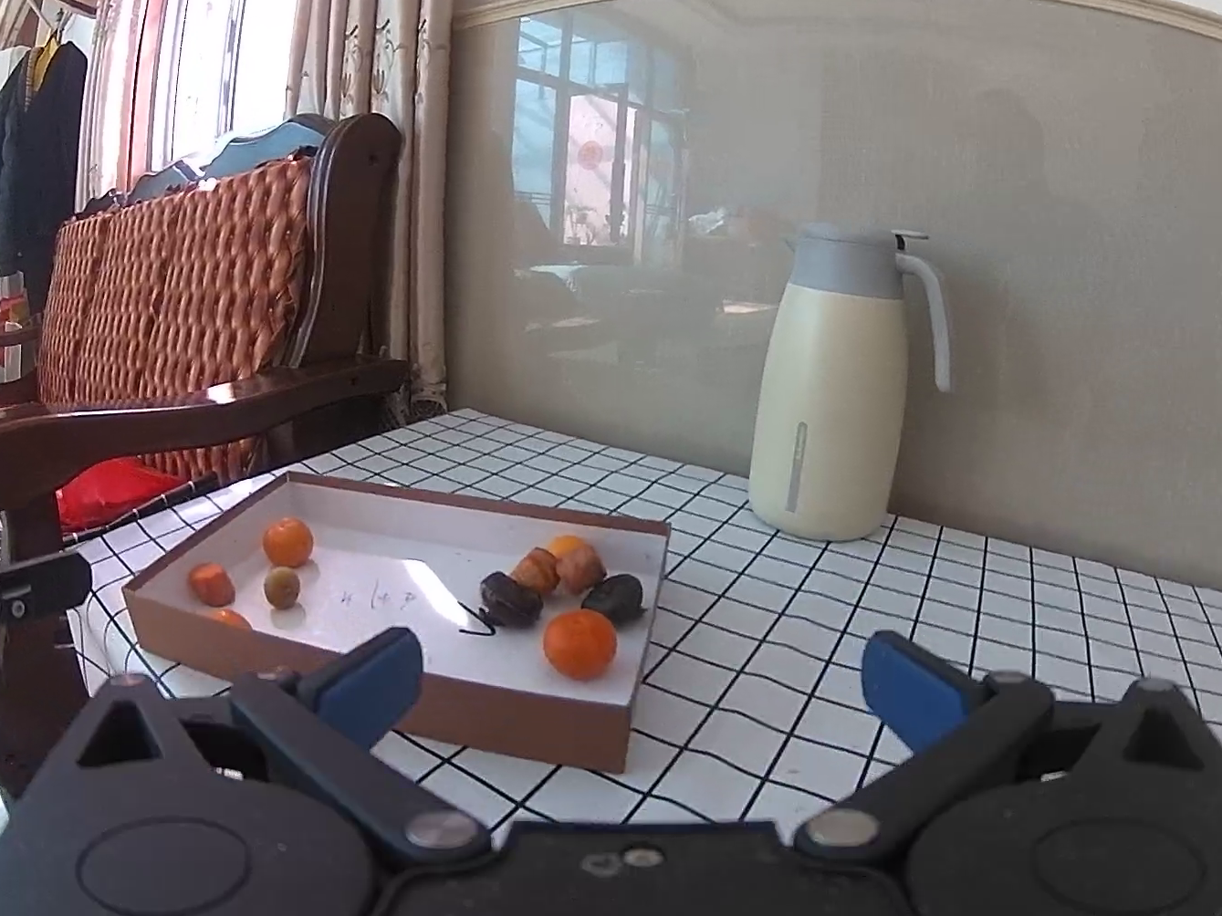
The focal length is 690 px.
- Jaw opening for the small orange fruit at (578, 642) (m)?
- 0.042 m
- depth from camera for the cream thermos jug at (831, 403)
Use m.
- 0.547 m
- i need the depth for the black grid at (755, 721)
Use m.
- 0.366 m
